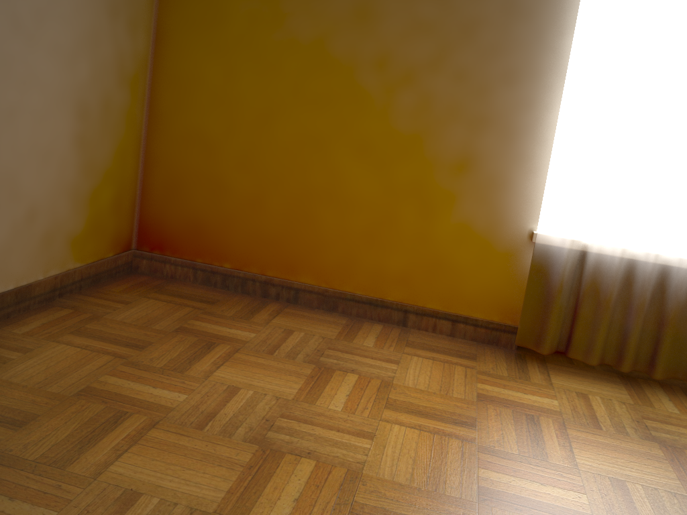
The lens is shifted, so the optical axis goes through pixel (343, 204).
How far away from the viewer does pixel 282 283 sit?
251cm

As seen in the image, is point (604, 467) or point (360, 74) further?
point (360, 74)

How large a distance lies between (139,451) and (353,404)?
0.61m

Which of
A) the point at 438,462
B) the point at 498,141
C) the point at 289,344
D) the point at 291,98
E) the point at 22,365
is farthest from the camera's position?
the point at 291,98

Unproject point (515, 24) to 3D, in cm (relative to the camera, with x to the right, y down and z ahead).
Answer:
(64, -67, 220)

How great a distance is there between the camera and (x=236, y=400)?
64.2 inches

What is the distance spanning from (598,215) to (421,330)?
31.9 inches

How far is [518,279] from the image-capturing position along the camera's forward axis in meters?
2.31

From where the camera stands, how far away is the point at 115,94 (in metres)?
2.34

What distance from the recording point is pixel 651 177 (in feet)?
6.88

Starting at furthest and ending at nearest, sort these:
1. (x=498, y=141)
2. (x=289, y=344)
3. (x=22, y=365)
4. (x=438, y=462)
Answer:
(x=498, y=141) > (x=289, y=344) > (x=22, y=365) > (x=438, y=462)

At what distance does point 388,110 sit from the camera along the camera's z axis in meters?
2.34

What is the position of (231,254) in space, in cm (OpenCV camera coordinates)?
(-48, 22, 256)

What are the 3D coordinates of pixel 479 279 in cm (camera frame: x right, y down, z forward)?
(54, 30, 234)

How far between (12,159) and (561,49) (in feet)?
6.31

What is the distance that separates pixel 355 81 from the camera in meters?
2.36

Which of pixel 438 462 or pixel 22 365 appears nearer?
pixel 438 462

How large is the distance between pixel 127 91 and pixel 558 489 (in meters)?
2.06

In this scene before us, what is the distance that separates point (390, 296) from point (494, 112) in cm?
84

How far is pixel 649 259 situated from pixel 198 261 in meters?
1.79

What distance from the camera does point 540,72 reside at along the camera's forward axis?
220cm

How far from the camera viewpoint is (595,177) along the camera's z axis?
2.14 m

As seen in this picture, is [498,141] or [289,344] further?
[498,141]
